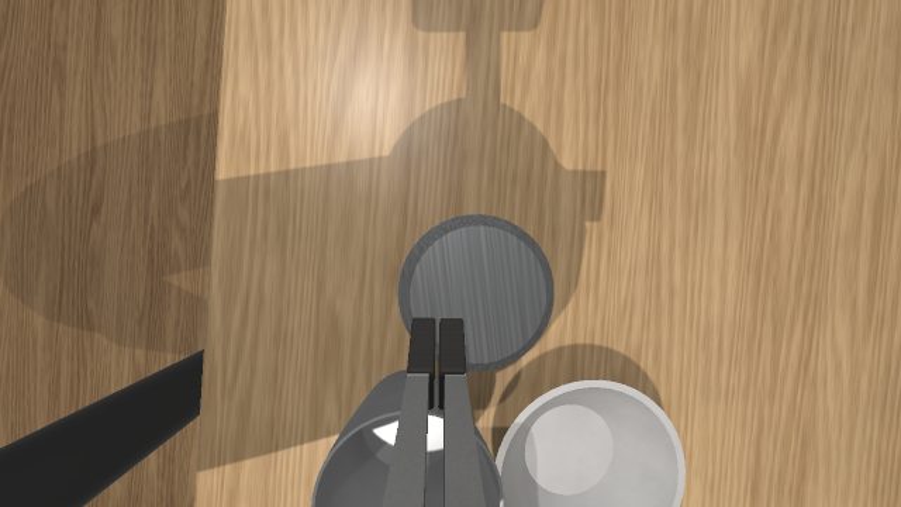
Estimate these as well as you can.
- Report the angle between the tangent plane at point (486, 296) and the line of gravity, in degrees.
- 90°
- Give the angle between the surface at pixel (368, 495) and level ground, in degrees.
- 83°
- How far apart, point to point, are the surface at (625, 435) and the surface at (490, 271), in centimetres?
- 20.4 cm
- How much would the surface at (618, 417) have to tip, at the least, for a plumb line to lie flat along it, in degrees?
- 38°
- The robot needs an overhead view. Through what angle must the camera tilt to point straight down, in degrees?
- 5°
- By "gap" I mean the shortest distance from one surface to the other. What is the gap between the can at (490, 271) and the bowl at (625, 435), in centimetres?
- 6.2 cm
